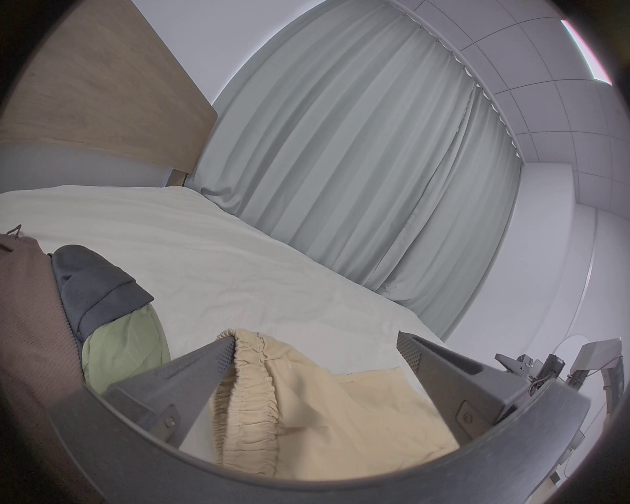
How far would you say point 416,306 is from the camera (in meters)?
1.390

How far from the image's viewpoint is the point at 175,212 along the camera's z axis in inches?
18.11

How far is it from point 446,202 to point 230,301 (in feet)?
5.125

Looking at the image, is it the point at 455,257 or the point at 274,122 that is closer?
the point at 274,122

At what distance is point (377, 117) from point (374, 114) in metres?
0.033

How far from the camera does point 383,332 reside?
0.580 meters

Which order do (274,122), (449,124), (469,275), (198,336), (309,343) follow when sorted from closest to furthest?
(198,336)
(309,343)
(274,122)
(449,124)
(469,275)

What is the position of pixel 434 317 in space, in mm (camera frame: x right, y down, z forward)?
(1213, 658, 1438)

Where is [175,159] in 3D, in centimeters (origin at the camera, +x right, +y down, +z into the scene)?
(-68.8, -45.8, 62.1)

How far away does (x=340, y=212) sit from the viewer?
41.69 inches

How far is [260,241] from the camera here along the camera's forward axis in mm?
796

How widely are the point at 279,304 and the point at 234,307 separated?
0.390 ft

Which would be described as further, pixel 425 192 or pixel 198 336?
pixel 425 192

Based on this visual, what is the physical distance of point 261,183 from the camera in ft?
3.045

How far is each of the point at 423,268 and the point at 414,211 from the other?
474 mm

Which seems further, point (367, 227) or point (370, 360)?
point (367, 227)

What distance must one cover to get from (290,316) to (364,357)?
204 millimetres

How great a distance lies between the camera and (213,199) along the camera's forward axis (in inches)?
34.62

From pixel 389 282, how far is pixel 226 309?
1261 millimetres

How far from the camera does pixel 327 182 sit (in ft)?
3.348

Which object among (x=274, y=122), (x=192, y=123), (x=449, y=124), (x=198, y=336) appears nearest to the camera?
(x=198, y=336)

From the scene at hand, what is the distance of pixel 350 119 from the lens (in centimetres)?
87.7

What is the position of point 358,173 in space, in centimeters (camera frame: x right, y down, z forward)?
(26.9, -49.0, 98.6)
